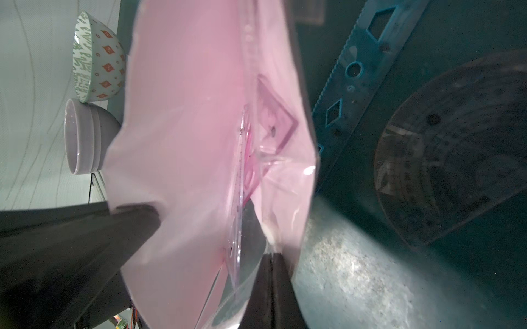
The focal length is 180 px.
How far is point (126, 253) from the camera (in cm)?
8.6
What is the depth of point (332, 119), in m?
0.125
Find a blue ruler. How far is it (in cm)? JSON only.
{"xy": [388, 18], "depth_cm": 10.6}
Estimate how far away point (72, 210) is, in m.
0.074
